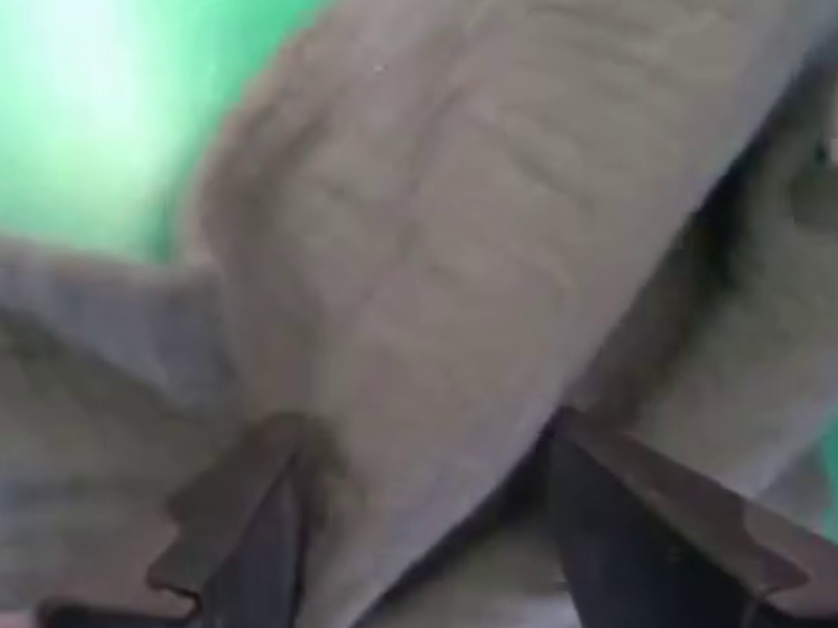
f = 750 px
<question>From the wrist cam's point of view, where is the cloth at <522, 218> relative to the gripper's aim, horizontally and vertically, in centimetres? No need to be exact.</question>
<answer>2 centimeters to the right, 3 centimeters up</answer>
